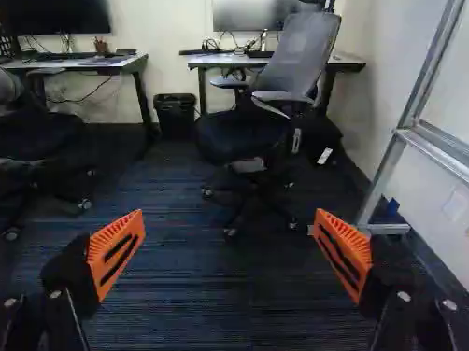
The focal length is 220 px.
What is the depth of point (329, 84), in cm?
195.6
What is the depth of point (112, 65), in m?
1.516
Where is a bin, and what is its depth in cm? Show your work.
Position in the image: (174, 111)
Edge pixels: (174, 93), (174, 138)
Size in the image = 138 - 93 = 45 px
Real size ~ 42.3 cm
Distance = focal length * real size / size in the image = 220 * 42.3 / 45 = 206.8 cm
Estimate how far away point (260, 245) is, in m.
1.172
